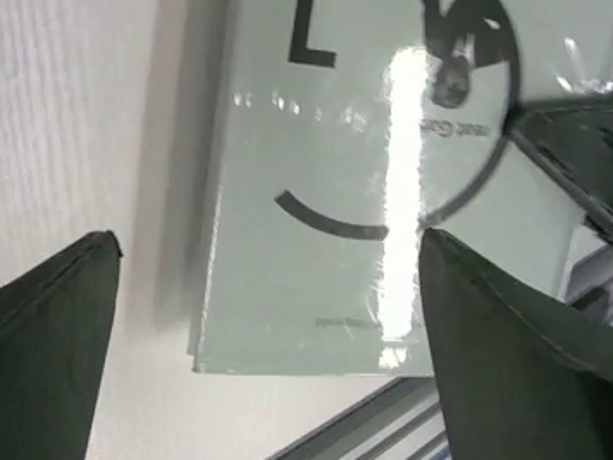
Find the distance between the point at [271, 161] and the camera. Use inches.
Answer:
Estimated at 9 in.
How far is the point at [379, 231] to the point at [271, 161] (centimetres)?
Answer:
About 5 cm apart.
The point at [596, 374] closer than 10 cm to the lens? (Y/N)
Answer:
Y
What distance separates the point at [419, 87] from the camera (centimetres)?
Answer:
Around 24 cm.
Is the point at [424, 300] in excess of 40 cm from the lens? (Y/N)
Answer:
N
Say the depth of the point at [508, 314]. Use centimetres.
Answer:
Looks like 10 cm.
